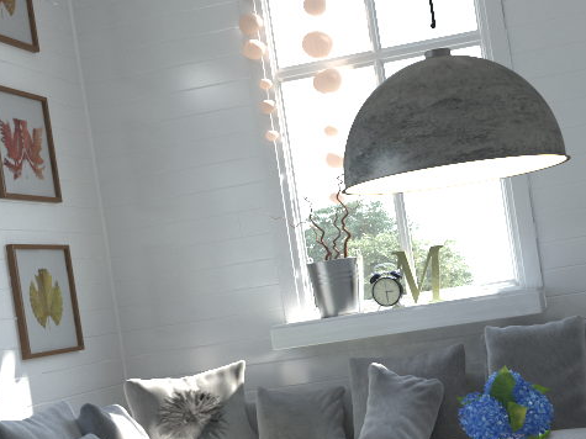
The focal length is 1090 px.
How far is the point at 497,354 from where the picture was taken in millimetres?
5305

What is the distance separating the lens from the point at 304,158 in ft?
20.9

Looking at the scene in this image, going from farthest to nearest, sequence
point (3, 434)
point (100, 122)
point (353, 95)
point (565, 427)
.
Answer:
point (100, 122) > point (353, 95) > point (565, 427) > point (3, 434)

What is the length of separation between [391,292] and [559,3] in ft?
5.92

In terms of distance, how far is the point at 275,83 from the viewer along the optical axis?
6.39m

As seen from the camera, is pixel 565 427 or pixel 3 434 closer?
pixel 3 434

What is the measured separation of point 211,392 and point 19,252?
1.21 meters

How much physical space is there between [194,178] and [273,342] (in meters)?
1.12

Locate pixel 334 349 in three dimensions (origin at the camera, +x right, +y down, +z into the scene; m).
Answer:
(0.24, 0.74, 6.19)

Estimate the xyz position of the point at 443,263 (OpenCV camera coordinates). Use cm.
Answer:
(84, 24, 609)

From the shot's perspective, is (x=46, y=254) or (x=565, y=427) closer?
(x=565, y=427)

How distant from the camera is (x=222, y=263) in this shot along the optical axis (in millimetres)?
6420

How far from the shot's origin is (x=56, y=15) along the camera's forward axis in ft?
21.6

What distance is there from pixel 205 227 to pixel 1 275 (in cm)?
129

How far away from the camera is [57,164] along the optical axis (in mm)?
6285

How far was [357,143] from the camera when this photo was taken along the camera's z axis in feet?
8.92

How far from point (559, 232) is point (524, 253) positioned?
0.22 metres

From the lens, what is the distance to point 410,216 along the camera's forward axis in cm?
615

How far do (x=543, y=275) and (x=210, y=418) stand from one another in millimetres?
1941

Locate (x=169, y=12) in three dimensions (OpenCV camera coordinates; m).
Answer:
(-0.70, -1.19, 6.56)

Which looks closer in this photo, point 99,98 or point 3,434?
point 3,434

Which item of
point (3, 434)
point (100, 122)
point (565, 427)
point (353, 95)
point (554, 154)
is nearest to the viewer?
point (554, 154)

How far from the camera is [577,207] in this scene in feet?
19.0
